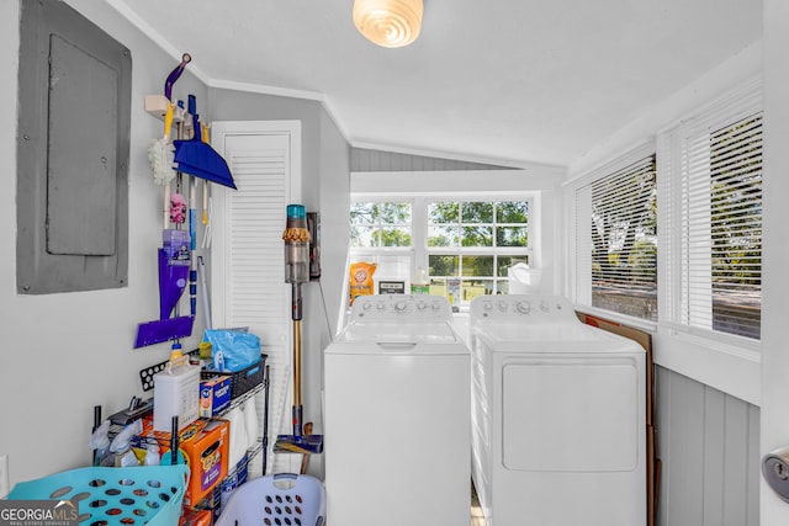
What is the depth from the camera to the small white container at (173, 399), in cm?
149.1
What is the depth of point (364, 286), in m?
3.111
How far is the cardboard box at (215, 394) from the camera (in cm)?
165.6
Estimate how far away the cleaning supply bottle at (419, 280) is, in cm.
313.7
